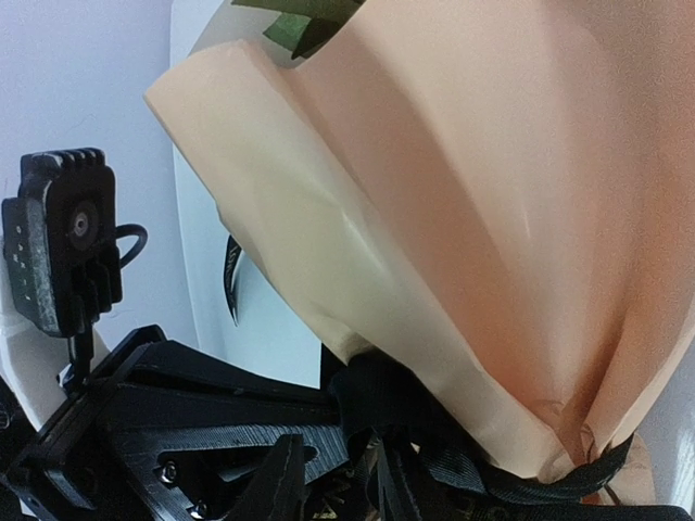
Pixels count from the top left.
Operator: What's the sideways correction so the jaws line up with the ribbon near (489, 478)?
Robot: Right by 1.4 in.
